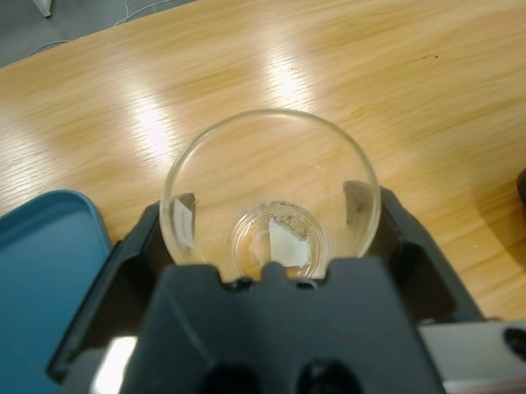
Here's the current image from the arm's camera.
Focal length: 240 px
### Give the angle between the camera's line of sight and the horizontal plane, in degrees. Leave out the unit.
63

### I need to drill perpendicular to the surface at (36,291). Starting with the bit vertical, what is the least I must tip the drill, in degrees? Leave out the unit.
0

